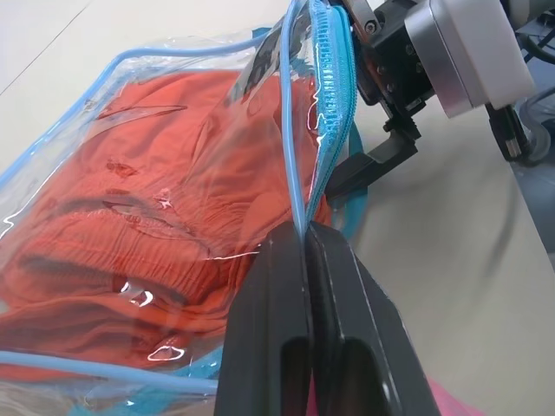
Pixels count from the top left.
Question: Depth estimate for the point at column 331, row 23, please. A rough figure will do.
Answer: approximately 12cm

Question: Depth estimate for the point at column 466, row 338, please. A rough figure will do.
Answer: approximately 17cm

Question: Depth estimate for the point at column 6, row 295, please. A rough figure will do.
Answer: approximately 15cm

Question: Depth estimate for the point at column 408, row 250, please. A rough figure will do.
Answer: approximately 20cm

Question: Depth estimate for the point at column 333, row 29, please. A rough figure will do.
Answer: approximately 12cm

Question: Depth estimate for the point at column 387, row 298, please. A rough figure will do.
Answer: approximately 7cm

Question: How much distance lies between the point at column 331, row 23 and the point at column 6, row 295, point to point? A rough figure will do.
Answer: approximately 18cm

